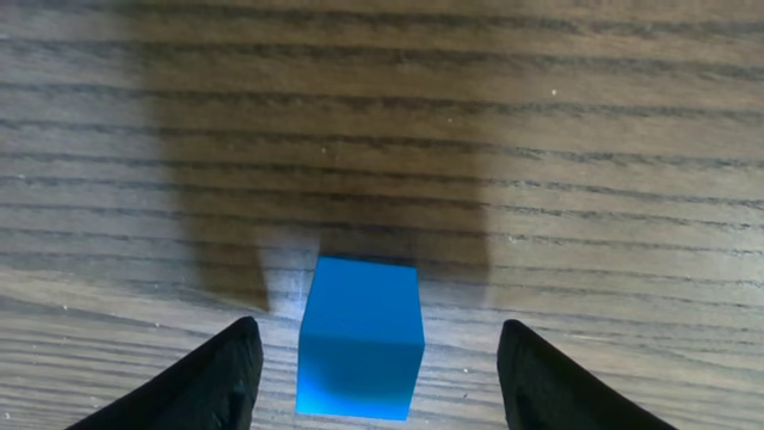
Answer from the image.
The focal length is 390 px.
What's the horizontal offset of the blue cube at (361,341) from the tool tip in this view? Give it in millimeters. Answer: left 4 millimetres
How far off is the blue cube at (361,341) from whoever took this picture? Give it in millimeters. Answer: 79 millimetres
